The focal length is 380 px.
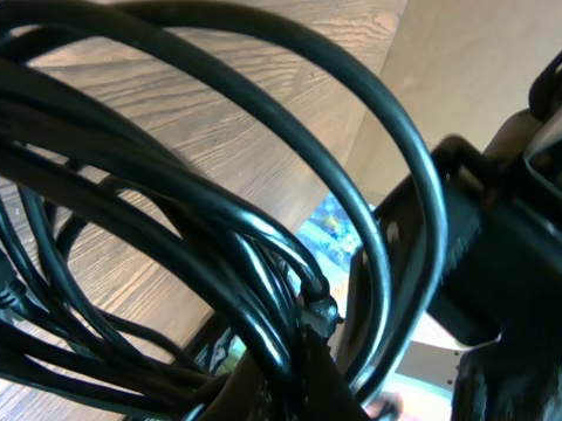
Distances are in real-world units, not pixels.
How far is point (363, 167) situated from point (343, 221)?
0.614ft

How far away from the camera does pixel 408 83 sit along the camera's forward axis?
84.5cm

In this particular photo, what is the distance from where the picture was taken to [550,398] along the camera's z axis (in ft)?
0.386

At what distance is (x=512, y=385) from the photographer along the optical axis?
13.8cm

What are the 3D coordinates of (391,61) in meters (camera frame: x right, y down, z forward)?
(0.247, -0.333, 0.839)

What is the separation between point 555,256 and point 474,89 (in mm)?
780

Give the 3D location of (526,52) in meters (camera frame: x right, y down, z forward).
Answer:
(0.477, -0.309, 0.719)

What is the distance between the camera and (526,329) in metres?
0.146

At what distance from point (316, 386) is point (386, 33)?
78.3 cm

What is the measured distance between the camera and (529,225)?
13.2 cm

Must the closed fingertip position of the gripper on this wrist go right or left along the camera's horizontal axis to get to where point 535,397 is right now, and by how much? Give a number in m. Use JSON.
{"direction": "right", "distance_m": 0.082}

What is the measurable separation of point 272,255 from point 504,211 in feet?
0.312

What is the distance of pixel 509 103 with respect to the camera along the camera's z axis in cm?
76.9

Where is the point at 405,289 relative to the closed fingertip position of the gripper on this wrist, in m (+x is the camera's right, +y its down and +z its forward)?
(0.038, -0.009, 0.026)

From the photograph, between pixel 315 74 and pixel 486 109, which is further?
pixel 486 109

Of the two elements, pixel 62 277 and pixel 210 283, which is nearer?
pixel 210 283

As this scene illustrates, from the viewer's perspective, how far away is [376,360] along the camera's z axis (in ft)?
0.366

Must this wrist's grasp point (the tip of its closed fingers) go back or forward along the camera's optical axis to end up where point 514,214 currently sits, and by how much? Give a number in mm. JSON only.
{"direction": "forward", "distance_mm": 38}

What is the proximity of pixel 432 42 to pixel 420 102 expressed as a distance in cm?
12.6

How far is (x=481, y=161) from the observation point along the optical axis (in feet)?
0.473

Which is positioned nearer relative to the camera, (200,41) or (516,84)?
(200,41)

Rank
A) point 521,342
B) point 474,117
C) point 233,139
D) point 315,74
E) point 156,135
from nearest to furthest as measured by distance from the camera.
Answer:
1. point 521,342
2. point 156,135
3. point 233,139
4. point 315,74
5. point 474,117

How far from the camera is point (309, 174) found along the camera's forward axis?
659 mm

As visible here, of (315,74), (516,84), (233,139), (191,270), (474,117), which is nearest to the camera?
(191,270)

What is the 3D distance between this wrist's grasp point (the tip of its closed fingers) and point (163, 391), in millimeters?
51

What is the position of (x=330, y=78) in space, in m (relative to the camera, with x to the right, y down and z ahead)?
(0.068, -0.180, 0.518)
